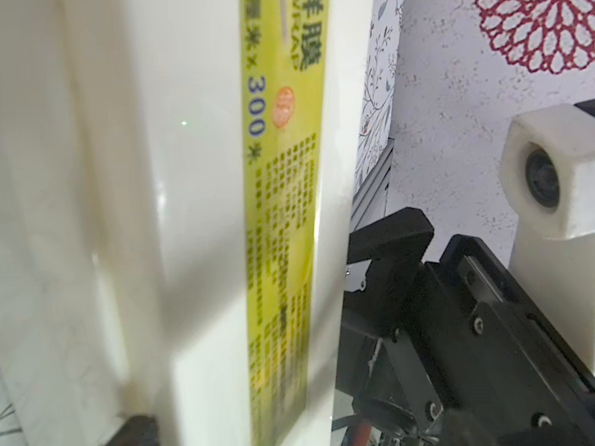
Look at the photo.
Question: Of the spot at pixel 256,415 and the lid near 215,98, which lies nearer to the camera? Reply in plain English.
Answer: The lid near 215,98, by the look of it.

Question: Of the spot at pixel 265,57 and the spot at pixel 537,143, which lies nearer to the camera? Reply in plain English.
Answer: The spot at pixel 265,57, by the look of it.

Question: Of the spot at pixel 253,330 and the spot at pixel 277,96, which lies nearer to the camera? Reply in plain English.
Answer: The spot at pixel 277,96, by the look of it.

Question: Depth estimate for the spot at pixel 201,345, please. Reply in plain English.
Answer: The depth is 9.2 cm.

Question: How far does the spot at pixel 177,299 lie from the point of view of this shot? Reply in plain English.
Answer: Looks like 8.2 cm.

Question: how far the lid near 215,98 from the spot at pixel 177,299
Reply in plain English.
Answer: Best guess: 3.4 cm.

Question: Find the distance between the spot at pixel 277,96 and the spot at pixel 253,330. Reply in plain English.
Answer: Close to 5.1 cm.

